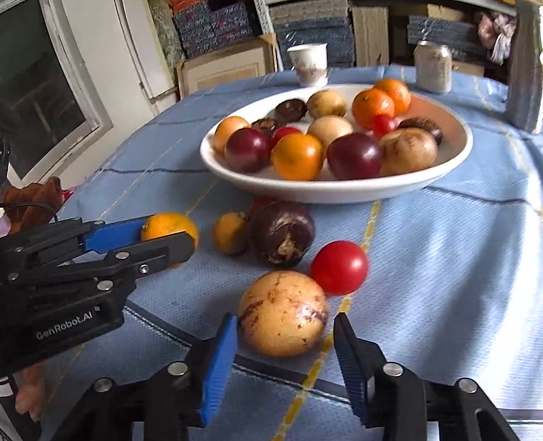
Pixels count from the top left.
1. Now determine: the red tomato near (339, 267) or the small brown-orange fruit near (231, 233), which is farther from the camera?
The small brown-orange fruit is deeper.
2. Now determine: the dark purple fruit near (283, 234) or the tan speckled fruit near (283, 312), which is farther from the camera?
The dark purple fruit is deeper.
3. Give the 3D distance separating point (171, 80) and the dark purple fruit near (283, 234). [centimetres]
170.7 centimetres
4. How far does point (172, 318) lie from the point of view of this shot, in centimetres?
15.5 centimetres.
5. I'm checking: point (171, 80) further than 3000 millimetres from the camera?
no
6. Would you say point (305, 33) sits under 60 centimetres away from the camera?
no
